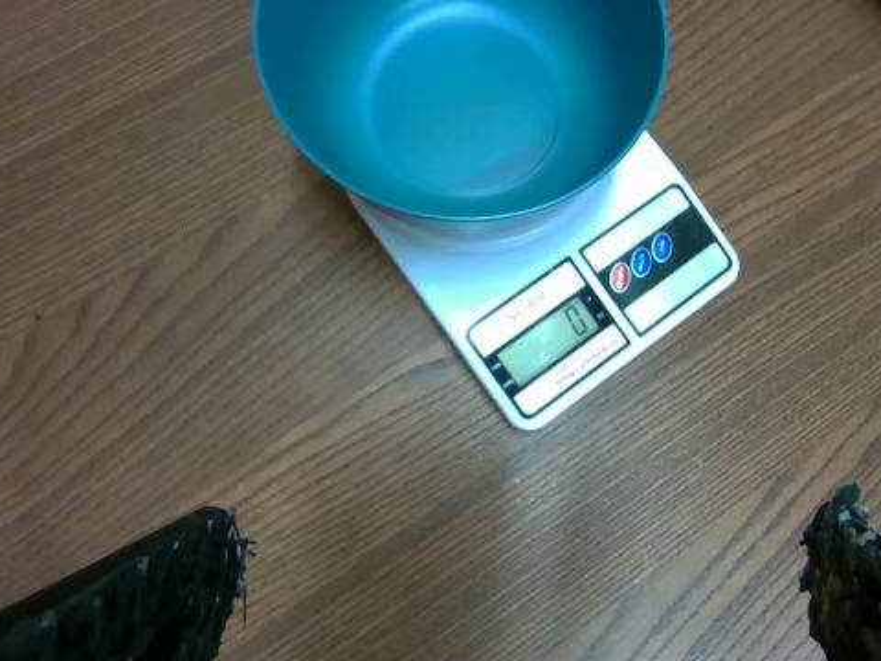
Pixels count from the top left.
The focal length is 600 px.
How far is the display beyond where the jaws currently end, along the gripper axis, in metres? Number only.
=> 0.205
Distance from the jaw tips to the scale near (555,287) along the approach axis, in metres? Number only.
=> 0.214
The scale, relative to the gripper: left side or right side?
=> right
The gripper must shift which way to line up with the display, left or right?
=> right
